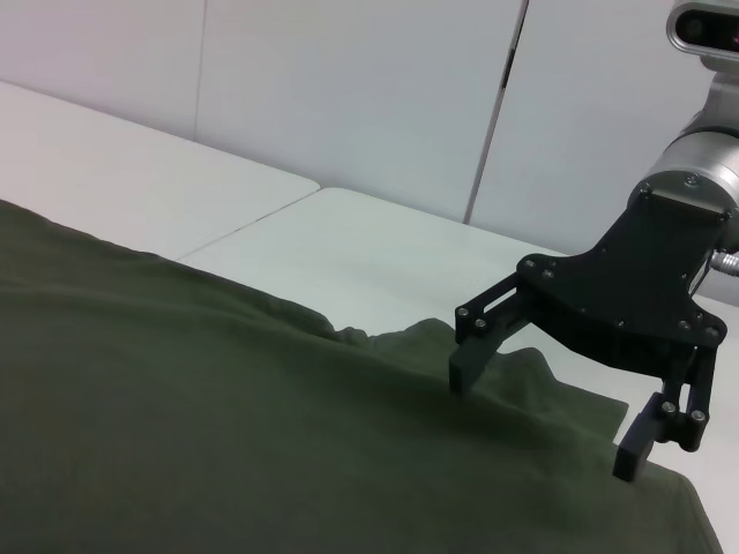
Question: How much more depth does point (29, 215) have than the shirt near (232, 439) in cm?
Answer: 20.8 centimeters

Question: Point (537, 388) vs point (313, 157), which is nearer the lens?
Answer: Point (537, 388)

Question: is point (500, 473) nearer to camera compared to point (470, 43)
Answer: Yes

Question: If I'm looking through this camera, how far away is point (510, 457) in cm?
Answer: 40.8 centimeters

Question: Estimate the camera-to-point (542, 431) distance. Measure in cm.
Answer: 43.0 centimeters

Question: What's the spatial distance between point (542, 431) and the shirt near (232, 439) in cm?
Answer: 18.6 centimeters

